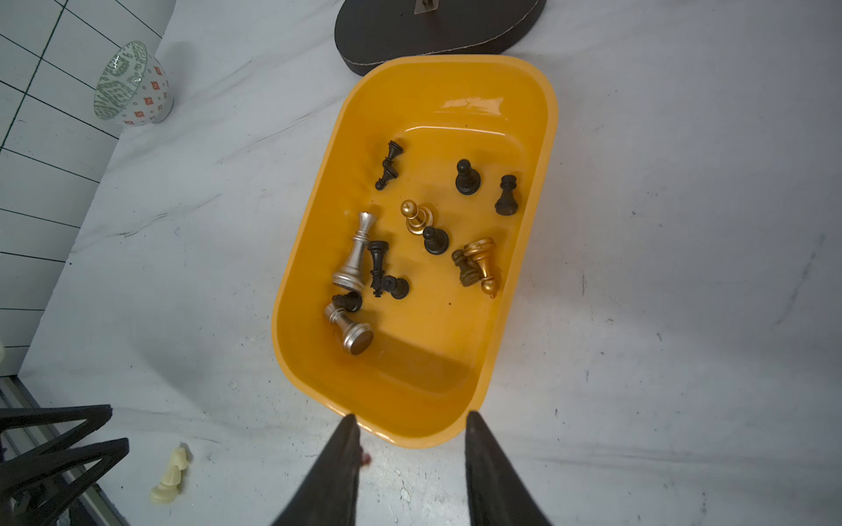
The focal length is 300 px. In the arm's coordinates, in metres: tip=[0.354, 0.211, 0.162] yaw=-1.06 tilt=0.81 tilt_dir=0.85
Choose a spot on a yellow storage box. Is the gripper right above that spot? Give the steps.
Yellow storage box: pixel (423, 364)
Where the gripper would land: (469, 390)
Gap right in the image ≈ -0.037 m
Gap up in the image ≈ 0.016 m
Image right, in the arm's axes = (cos(yaw), sin(yaw)) = (cos(-1.06), sin(-1.06)) = (0.489, -0.872)
Image up, in the arm's axes = (-sin(yaw), cos(yaw)) = (0.872, 0.489)
Move = gap right * image right + gap up * image up = -0.037 * (0.489, -0.872) + 0.016 * (0.872, 0.489) = (-0.004, 0.040) m
Goal = tip + move = (0.354, 0.211) + (-0.004, 0.040) = (0.350, 0.251) m
Length of the move = sqrt((-0.004)^2 + 0.040^2) = 0.040 m
Lined up (within 0.02 m)? 0.040 >= 0.02, so no
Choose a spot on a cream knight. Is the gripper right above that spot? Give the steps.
Cream knight: pixel (170, 475)
Where the gripper would land: (469, 390)
Gap right in the image ≈ -0.303 m
Gap up in the image ≈ -0.087 m
Image right, in the arm's axes = (cos(yaw), sin(yaw)) = (cos(-1.06), sin(-1.06)) = (0.489, -0.872)
Image up, in the arm's axes = (-sin(yaw), cos(yaw)) = (0.872, 0.489)
Move = gap right * image right + gap up * image up = -0.303 * (0.489, -0.872) + (-0.087) * (0.872, 0.489) = (-0.224, 0.222) m
Goal = tip + move = (0.354, 0.211) + (-0.224, 0.222) = (0.130, 0.433) m
Length of the move = sqrt((-0.224)^2 + 0.222^2) = 0.315 m
Lined up (within 0.02 m)? 0.315 >= 0.02, so no
